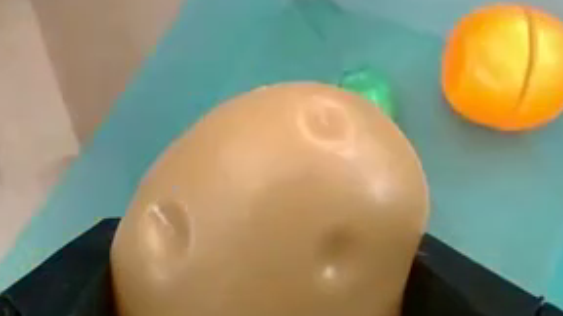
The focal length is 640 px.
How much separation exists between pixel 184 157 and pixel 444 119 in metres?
0.246

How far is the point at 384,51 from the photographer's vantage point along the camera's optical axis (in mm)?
330

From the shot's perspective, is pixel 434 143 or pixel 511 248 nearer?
pixel 511 248

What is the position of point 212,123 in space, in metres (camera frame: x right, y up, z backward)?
(-0.009, 0.004, -0.080)

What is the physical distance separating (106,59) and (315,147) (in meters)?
0.300

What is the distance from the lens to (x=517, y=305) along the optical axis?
79mm

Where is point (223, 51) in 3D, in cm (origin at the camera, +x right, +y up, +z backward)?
(-3.0, 5.4, -32.0)

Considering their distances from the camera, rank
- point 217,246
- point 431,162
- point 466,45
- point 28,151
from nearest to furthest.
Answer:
point 217,246
point 466,45
point 431,162
point 28,151

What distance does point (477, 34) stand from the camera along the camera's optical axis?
274mm

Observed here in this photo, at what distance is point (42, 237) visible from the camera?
240 mm

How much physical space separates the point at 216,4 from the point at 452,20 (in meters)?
0.118

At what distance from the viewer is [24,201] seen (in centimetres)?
31.5

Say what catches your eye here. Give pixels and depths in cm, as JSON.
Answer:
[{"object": "tan potato", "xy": [270, 258], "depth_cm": 7.6}]

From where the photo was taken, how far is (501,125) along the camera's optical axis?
0.286m

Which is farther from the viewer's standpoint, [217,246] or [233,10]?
[233,10]

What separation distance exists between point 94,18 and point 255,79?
0.370ft

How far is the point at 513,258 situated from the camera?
277 millimetres

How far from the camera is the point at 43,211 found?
23.8 centimetres
